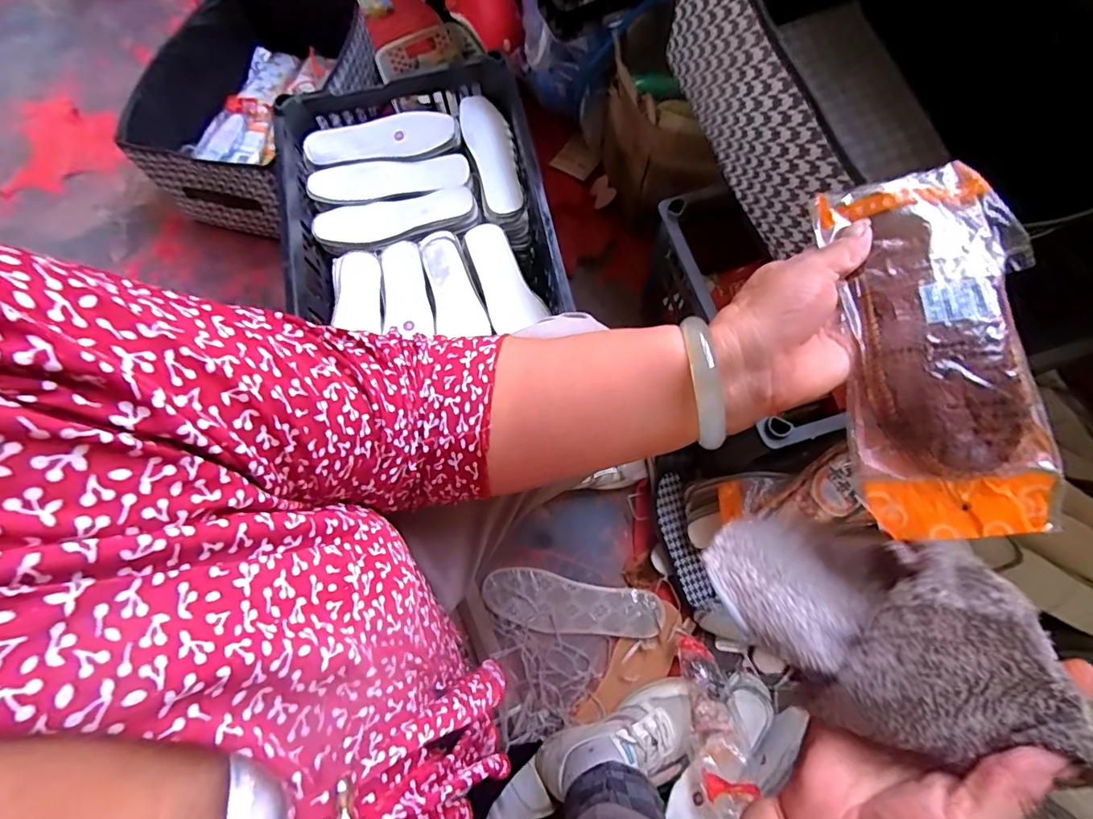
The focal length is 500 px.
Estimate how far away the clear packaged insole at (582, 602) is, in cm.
73.5
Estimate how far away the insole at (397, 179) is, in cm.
72.6
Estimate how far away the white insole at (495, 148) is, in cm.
72.7
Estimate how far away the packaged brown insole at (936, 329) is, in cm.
26.8
